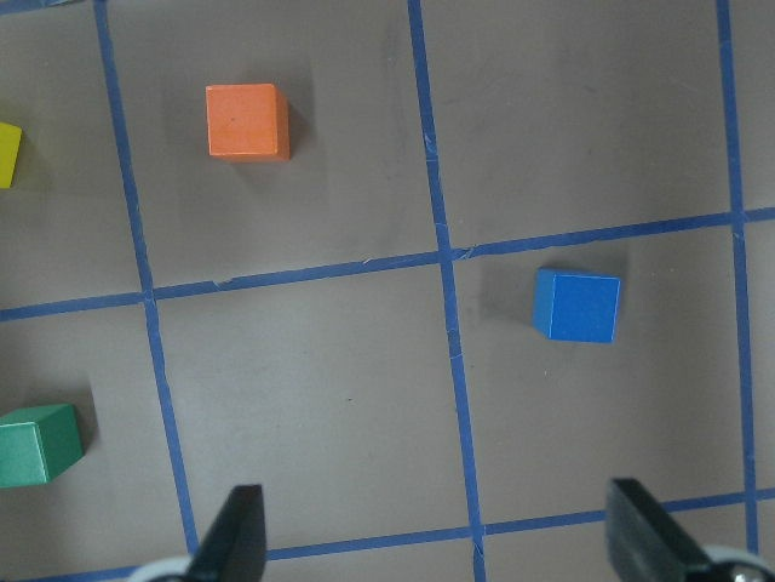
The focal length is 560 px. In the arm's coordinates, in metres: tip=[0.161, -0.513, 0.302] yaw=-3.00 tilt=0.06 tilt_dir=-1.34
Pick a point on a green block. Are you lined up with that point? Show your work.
Green block: at (39, 437)
Where the gripper would land: (408, 341)
Offset right in the image: about -0.280 m
Offset up in the image: about -0.060 m
Image right, in the arm's axes = (cos(yaw), sin(yaw)) = (cos(-3.00), sin(-3.00)) = (-0.990, -0.141)
Image up, in the arm's axes = (-sin(yaw), cos(yaw)) = (0.141, -0.990)
Move = offset right * image right + offset up * image up = -0.280 * (-0.990, -0.141) + (-0.060) * (0.141, -0.990) = (0.269, 0.099) m
Target = tip + move = (0.161, -0.513) + (0.269, 0.099) = (0.430, -0.414) m
Distance to move = sqrt(0.269^2 + 0.099^2) = 0.287 m
Lined up (within 0.02 m)? 0.287 >= 0.02, so no
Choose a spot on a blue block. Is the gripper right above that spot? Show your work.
Blue block: at (577, 303)
Where the gripper would land: (408, 341)
Offset right in the image: about 0.121 m
Offset up in the image: about 0.033 m
Image right, in the arm's axes = (cos(yaw), sin(yaw)) = (cos(-3.00), sin(-3.00)) = (-0.990, -0.141)
Image up, in the arm's axes = (-sin(yaw), cos(yaw)) = (0.141, -0.990)
Move = offset right * image right + offset up * image up = 0.121 * (-0.990, -0.141) + 0.033 * (0.141, -0.990) = (-0.115, -0.050) m
Target = tip + move = (0.161, -0.513) + (-0.115, -0.050) = (0.046, -0.563) m
Distance to move = sqrt((-0.115)^2 + (-0.050)^2) = 0.125 m
Lined up (within 0.02 m)? 0.125 >= 0.02, so no
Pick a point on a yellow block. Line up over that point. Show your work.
Yellow block: at (9, 132)
Where the gripper would land: (408, 341)
Offset right in the image: about -0.301 m
Offset up in the image: about 0.170 m
Image right, in the arm's axes = (cos(yaw), sin(yaw)) = (cos(-3.00), sin(-3.00)) = (-0.990, -0.141)
Image up, in the arm's axes = (-sin(yaw), cos(yaw)) = (0.141, -0.990)
Move = offset right * image right + offset up * image up = -0.301 * (-0.990, -0.141) + 0.170 * (0.141, -0.990) = (0.322, -0.126) m
Target = tip + move = (0.161, -0.513) + (0.322, -0.126) = (0.483, -0.639) m
Distance to move = sqrt(0.322^2 + (-0.126)^2) = 0.346 m
Already lined up (within 0.02 m)? 0.346 >= 0.02, so no
